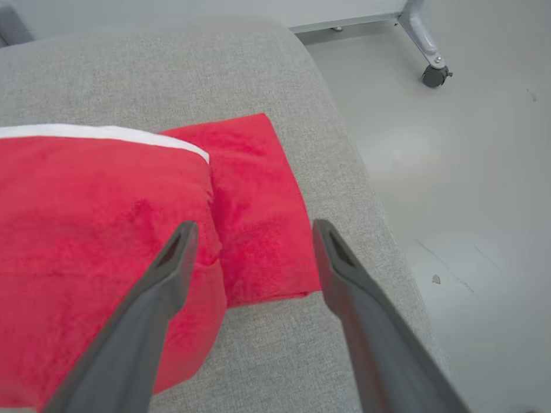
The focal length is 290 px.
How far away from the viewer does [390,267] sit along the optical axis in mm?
213

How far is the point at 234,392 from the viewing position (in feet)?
0.552

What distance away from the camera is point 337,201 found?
0.733 feet

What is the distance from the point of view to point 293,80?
256mm

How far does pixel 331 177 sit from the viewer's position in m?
0.230

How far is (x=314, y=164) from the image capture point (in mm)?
232

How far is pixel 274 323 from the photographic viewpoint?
0.181 m

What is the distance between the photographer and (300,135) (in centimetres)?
23.8
